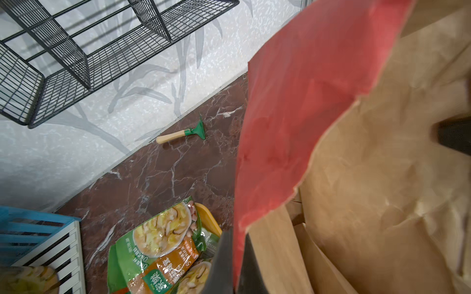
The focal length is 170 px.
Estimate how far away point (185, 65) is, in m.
0.498
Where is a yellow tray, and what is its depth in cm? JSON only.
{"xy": [210, 224], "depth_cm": 34.0}
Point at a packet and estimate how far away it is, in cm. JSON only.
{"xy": [152, 255], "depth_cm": 28.7}
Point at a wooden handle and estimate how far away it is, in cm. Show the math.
Position in the image: (165, 138)
Edge pixels: (155, 141), (184, 133)
Span in pixels = sqrt((184 - 155)**2 + (141 - 133)**2) = 30 px
Actual span ~ 8.9 cm
Depth = focal length * actual span / span in pixels = 170 * 8.9 / 30 = 50.4 cm
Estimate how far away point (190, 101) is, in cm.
58.0
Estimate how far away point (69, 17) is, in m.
0.306
